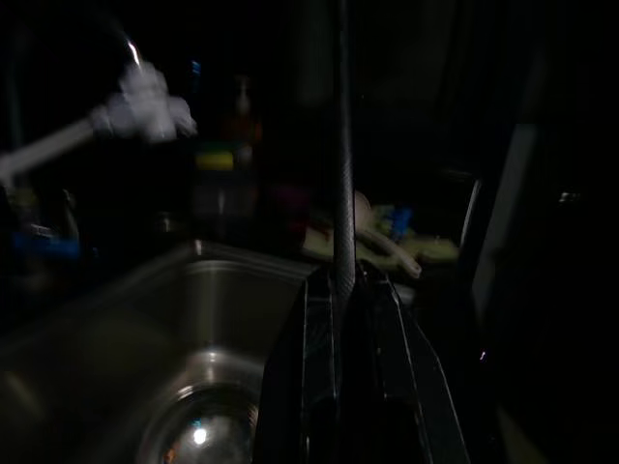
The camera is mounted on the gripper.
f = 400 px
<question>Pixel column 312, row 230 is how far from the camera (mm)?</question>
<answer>712 mm</answer>
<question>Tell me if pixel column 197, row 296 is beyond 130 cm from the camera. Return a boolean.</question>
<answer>false</answer>
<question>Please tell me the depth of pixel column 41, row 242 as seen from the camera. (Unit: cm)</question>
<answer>42.1 cm</answer>
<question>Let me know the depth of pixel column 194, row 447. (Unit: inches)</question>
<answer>18.6 in</answer>
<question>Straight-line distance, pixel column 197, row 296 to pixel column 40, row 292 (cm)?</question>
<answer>20.9 cm</answer>
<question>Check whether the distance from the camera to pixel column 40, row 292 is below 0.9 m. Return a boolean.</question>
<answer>true</answer>
